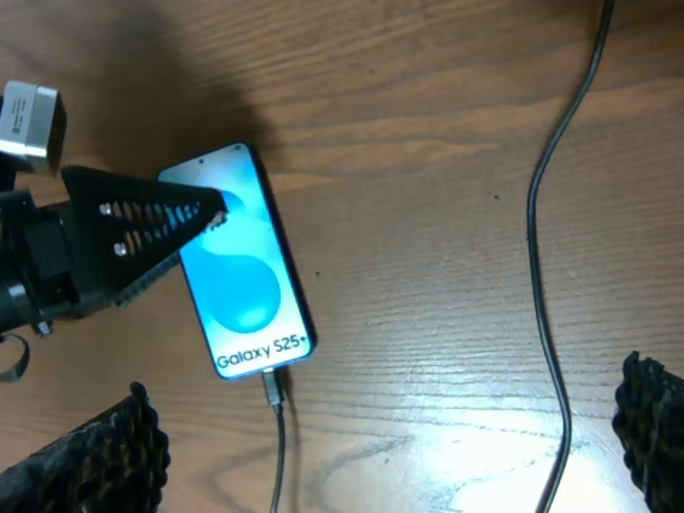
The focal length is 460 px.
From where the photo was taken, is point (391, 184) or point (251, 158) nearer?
point (391, 184)

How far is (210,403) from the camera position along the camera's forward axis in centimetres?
37.2

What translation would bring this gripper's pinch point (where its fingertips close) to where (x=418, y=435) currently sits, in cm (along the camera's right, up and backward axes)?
(4.5, -8.5, -21.0)

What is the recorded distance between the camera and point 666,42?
22.6 centimetres

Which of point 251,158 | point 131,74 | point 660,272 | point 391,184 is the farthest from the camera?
point 131,74

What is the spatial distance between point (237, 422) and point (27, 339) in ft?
0.772

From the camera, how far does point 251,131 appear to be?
1.081 ft

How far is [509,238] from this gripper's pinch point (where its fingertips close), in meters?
0.202

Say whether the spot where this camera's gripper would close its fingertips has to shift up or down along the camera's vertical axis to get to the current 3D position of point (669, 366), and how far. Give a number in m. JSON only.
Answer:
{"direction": "down", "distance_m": 0.026}

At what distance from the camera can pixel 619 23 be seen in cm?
23.3

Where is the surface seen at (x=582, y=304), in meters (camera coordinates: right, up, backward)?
(0.138, -0.027, -0.256)

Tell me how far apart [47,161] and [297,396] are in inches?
8.48

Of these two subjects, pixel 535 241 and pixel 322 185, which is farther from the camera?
pixel 322 185

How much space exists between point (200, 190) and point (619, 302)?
0.792 feet

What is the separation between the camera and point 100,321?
0.411 m

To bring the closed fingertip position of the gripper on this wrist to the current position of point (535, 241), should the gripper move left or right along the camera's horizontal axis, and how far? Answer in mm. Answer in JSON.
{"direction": "right", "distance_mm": 106}

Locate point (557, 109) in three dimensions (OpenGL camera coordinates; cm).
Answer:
(12.1, 8.3, -25.0)

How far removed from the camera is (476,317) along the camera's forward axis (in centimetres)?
28.1

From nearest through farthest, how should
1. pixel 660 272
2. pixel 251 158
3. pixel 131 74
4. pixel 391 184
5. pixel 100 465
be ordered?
pixel 100 465, pixel 660 272, pixel 391 184, pixel 251 158, pixel 131 74

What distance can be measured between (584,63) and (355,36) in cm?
13.8

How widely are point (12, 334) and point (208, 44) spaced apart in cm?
33.5

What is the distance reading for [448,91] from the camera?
27.3 centimetres

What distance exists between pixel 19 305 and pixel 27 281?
0.085 feet

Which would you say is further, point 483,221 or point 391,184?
point 391,184

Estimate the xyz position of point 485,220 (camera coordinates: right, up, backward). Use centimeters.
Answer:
(8.6, 2.2, -27.2)

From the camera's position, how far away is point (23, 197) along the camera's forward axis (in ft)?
0.759

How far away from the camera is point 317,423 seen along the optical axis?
1.101 ft
